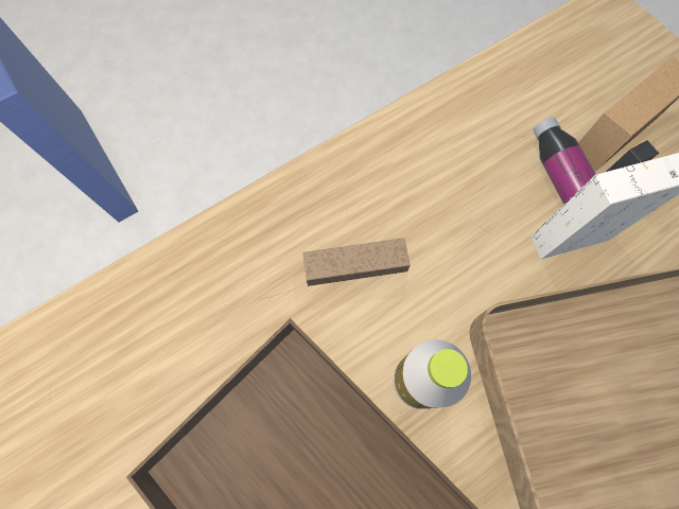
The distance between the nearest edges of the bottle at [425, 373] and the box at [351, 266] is 9.7 centimetres.
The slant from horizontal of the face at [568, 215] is 90 degrees.
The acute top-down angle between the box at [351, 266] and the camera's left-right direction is 8 degrees.
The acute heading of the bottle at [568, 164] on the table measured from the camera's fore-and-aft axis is 16 degrees.
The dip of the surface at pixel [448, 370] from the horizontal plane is 0 degrees.
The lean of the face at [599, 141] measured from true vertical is 0 degrees.
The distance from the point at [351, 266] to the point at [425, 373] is 17.5 centimetres.
